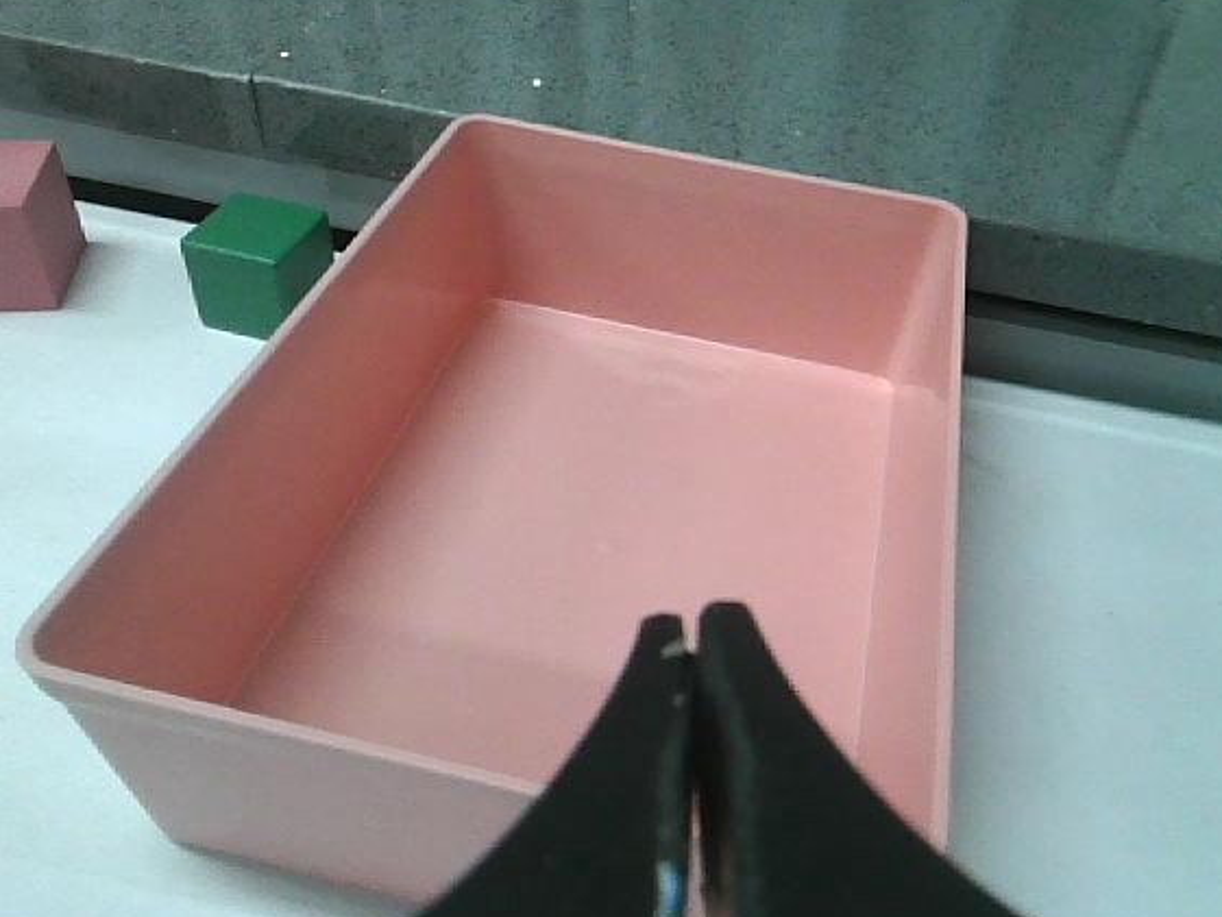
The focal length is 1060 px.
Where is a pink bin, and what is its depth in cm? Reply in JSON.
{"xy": [933, 447], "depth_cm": 39.0}
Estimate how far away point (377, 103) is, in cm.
51.6
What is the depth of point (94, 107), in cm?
55.1
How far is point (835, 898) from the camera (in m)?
0.065
